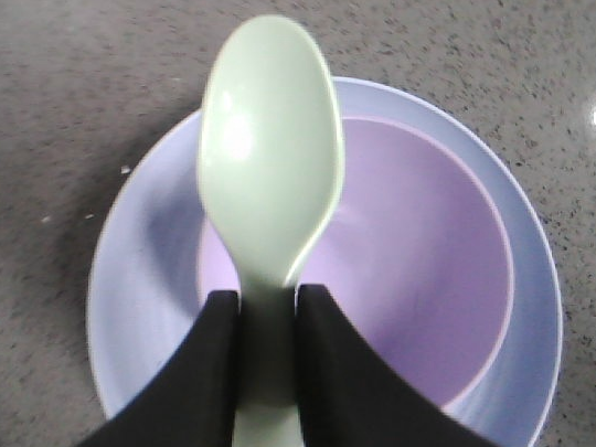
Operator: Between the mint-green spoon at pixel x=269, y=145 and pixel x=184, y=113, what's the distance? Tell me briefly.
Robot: Roughly 18.7cm.
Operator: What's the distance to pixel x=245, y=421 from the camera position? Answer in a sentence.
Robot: I'd estimate 11.2cm.
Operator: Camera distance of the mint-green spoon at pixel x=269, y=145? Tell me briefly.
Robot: 12.7cm, roughly.
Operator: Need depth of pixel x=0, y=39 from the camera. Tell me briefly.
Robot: Approximately 29.8cm.
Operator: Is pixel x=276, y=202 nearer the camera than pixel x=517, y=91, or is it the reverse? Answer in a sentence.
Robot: Pixel x=276, y=202 is closer.
